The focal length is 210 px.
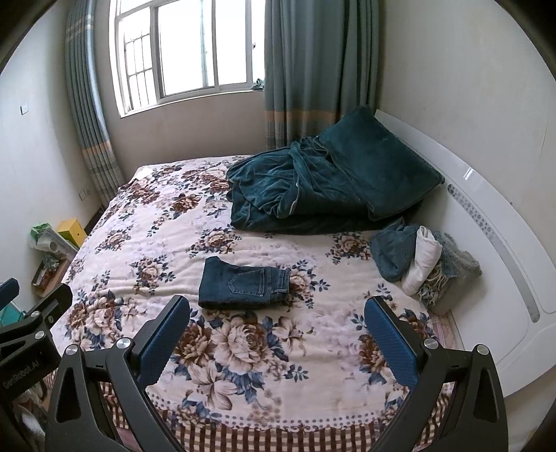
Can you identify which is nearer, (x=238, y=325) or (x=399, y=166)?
(x=238, y=325)

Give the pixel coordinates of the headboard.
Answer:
(487, 216)

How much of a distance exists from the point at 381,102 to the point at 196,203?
4.793ft

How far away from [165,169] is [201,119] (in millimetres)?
488

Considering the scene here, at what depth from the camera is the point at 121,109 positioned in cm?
129.6

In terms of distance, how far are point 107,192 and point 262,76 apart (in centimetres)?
183.1

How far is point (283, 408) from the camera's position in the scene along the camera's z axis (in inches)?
16.62

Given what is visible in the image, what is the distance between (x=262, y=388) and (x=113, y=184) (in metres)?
2.141

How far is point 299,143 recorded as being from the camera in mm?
1168

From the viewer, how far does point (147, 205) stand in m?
1.061

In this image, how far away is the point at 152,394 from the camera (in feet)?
1.326

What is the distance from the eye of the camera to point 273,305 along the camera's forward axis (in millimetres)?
665

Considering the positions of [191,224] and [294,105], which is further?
[294,105]

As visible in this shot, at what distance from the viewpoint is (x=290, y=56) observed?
1.067 metres

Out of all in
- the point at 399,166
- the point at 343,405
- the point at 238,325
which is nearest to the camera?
the point at 343,405

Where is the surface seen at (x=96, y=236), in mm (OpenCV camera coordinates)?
(-1004, 9, 880)

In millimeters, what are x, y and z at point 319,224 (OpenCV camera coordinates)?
(182, -46, 892)

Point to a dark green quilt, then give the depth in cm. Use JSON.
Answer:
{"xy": [323, 184], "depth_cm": 90.2}

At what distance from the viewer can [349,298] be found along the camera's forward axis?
68.0 centimetres
